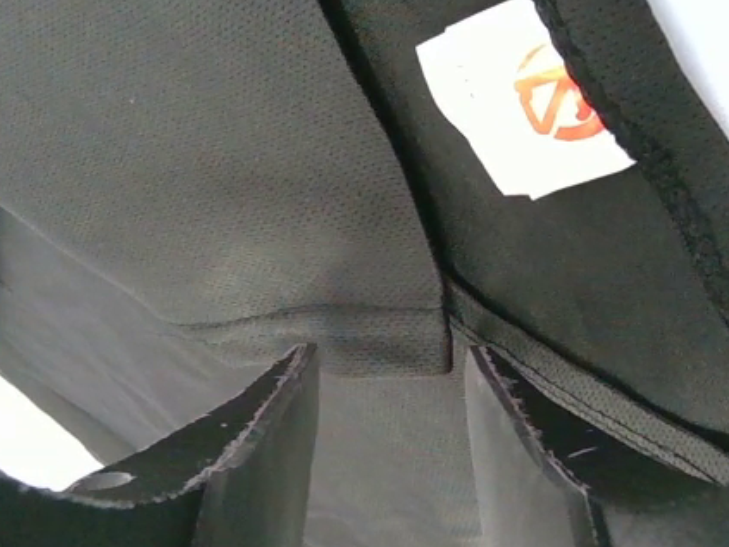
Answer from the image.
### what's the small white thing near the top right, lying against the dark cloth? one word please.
label

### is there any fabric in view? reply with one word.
yes

### Please verify whether the lens is less than 8.2 cm from the spot at (223, 270). Answer yes or no.
no

### The white neck label @ (526, 92) — depth?
approx. 10.7 cm

### Estimate the distance from the camera to the spot at (366, 325).
approx. 17.2 cm

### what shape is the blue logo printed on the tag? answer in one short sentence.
the logo is actually orange-red, and it's roughly round.

